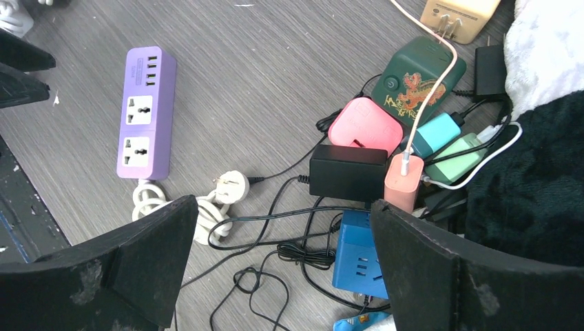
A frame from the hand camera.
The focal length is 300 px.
Comparing the dark green block near (419,63) with the black adapter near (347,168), the object closer to the gripper's fingertips is the black adapter.
Vertical direction in the photo, the dark green block near (419,63) to the blue power strip: down.
From the blue power strip, the jaws are off to the left as seen in the photo.
